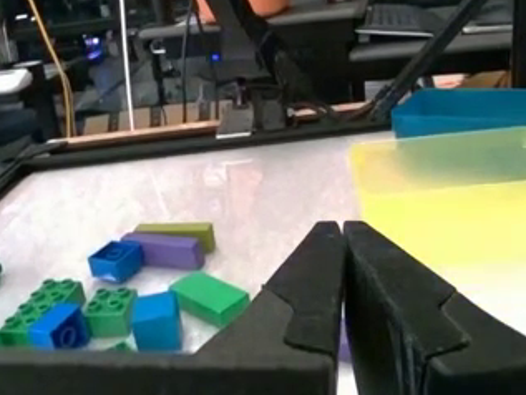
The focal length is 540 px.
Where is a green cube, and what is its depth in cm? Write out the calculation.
Location: (214, 301)
Edges: (199, 318), (217, 279)
Apparent span = √((217 - 199)² + (318 - 279)²) = 43 px
Physical span ≈ 3.2 cm
Depth = focal length · physical span / apparent span = 540 · 3.2 / 43 = 40.2 cm
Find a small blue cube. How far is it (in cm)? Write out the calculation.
Location: (156, 309)
Edges: (131, 321), (180, 321)
Apparent span = 180 - 131 = 49 px
Physical span ≈ 3.2 cm
Depth = focal length · physical span / apparent span = 540 · 3.2 / 49 = 35.3 cm
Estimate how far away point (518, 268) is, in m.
0.41
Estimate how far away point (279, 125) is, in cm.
81.5
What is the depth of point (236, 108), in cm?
87.0
